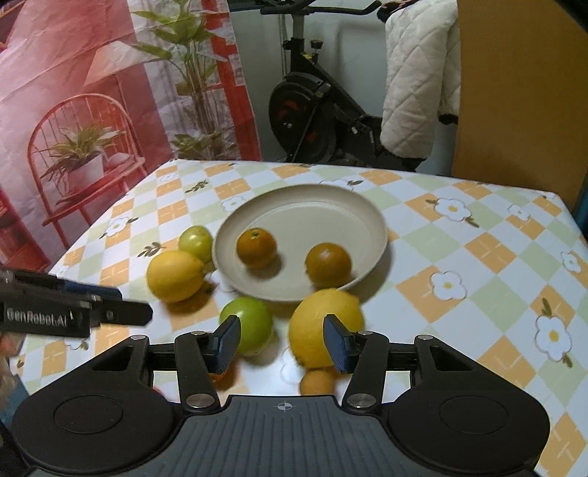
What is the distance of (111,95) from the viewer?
690 millimetres

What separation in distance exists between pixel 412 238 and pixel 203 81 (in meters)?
0.994

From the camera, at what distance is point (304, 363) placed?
0.630 ft

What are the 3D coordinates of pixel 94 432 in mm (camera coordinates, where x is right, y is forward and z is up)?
(-39, 38, -36)

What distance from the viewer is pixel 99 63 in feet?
1.937

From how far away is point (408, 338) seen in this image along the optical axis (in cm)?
21.7

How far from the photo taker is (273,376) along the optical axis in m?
0.217

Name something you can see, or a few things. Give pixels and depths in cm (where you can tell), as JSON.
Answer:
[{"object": "wooden panel", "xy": [515, 92]}, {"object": "lemon", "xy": [310, 325], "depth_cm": 19.1}, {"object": "exercise bike", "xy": [312, 121], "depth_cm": 117.0}, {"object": "white quilted cover", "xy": [415, 92], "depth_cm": 55.8}, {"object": "beige plate", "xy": [331, 206], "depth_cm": 35.8}, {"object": "checked flower cloth", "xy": [478, 257], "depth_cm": 25.9}]

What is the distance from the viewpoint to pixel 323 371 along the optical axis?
0.634 feet

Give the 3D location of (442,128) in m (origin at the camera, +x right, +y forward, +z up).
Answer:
(0.678, 0.925, 0.540)

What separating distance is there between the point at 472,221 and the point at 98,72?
1.091 metres

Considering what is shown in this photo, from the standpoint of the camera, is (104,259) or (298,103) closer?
(104,259)

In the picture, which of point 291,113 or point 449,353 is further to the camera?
point 291,113

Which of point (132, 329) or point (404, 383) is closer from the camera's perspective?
point (404, 383)

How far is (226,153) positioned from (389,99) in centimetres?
71.7

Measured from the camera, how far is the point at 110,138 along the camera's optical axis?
77.1 centimetres

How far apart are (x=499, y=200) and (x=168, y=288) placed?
0.478 m

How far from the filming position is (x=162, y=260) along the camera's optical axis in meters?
0.271
